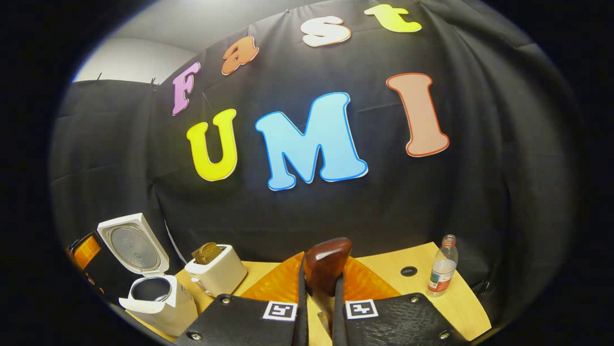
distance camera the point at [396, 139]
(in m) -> 0.496 m
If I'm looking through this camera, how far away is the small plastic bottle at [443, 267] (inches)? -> 10.5 in
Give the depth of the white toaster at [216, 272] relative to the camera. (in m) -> 0.478 m
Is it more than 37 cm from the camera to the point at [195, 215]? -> yes
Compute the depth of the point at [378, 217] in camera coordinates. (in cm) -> 55.7 cm
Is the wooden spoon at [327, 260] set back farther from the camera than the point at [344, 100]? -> no
